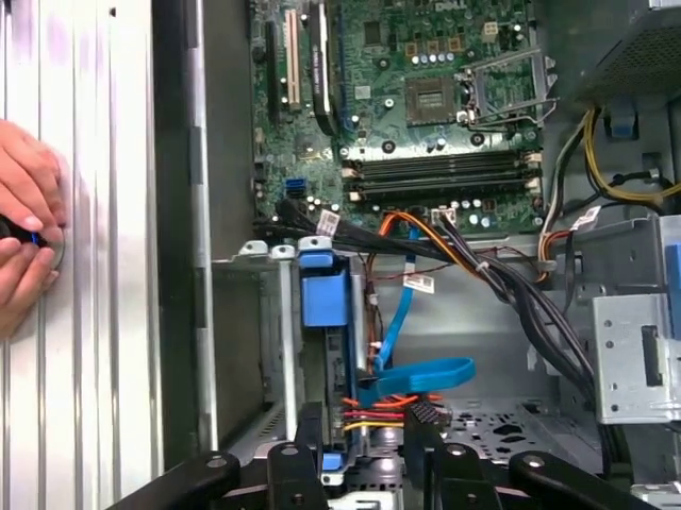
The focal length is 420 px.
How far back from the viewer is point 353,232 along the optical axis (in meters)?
0.30

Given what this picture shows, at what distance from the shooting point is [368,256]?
31.5cm

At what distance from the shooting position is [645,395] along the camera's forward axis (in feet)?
0.66

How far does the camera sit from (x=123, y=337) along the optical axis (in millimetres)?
411

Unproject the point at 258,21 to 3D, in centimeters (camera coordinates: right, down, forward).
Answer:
(-7.5, -22.4, 39.1)

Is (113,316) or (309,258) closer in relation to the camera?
(309,258)

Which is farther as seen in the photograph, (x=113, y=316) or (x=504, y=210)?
(x=113, y=316)

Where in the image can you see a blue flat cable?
(420, 374)

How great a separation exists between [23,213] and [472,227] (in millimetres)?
404

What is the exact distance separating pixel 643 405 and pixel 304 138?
12.18 inches

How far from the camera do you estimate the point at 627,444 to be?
0.716ft

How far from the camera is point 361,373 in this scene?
0.19 metres

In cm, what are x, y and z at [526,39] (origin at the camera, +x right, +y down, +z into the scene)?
(16.0, -18.9, 35.6)

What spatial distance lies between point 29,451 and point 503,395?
0.46m

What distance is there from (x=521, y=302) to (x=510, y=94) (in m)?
0.19

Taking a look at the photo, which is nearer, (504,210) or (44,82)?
(504,210)

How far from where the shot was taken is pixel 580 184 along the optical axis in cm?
35.4

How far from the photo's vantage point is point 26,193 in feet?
1.28
